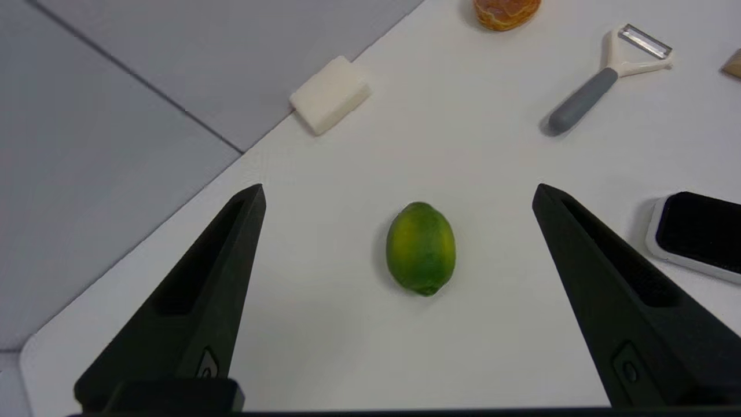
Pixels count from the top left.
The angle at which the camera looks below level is 68°.
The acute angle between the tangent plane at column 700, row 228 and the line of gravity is 89°.
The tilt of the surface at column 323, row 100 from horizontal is 3°.
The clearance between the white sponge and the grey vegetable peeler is 20.0 centimeters.
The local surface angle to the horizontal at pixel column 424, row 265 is 25°.
